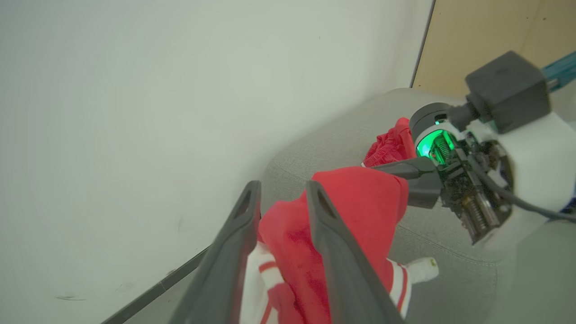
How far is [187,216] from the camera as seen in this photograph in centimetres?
56.0

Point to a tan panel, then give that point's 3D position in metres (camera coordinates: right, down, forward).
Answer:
[495, 35], at (1.090, -0.625, 1.073)

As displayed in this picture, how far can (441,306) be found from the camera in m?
0.349

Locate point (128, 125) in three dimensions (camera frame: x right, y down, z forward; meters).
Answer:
(-0.287, -0.052, 0.384)

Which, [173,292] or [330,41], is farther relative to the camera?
[330,41]

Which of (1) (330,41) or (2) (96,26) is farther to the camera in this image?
(1) (330,41)

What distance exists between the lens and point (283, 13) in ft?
1.769

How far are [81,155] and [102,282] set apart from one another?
11.75 inches

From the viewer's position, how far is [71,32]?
0.282m

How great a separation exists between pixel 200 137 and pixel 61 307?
0.443 metres

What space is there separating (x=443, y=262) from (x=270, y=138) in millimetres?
514

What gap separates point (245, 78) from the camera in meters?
0.535

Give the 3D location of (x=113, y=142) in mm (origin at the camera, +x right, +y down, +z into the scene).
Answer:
(-308, -22, 376)

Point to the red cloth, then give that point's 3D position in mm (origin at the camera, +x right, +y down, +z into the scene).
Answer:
[360,202], at (42, 27, 125)

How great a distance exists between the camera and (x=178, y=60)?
0.407 meters

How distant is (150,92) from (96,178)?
0.598ft

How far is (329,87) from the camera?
0.820 metres

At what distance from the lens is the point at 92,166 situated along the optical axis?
364 mm

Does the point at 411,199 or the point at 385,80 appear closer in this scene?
the point at 411,199
